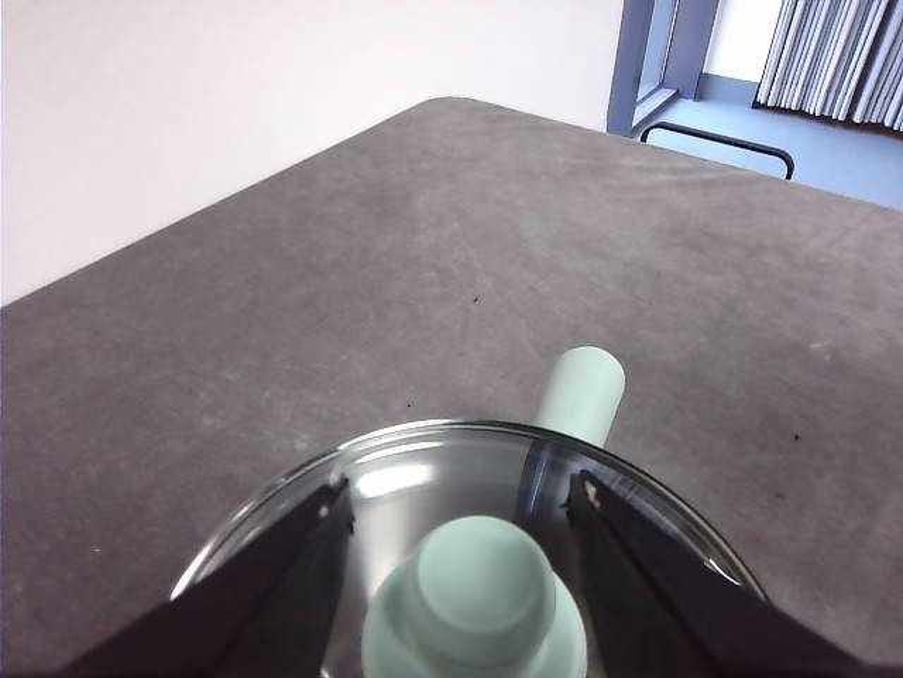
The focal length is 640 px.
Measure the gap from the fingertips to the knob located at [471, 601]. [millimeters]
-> 22 millimeters.
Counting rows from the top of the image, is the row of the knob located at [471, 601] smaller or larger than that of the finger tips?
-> Larger.
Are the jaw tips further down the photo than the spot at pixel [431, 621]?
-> No.
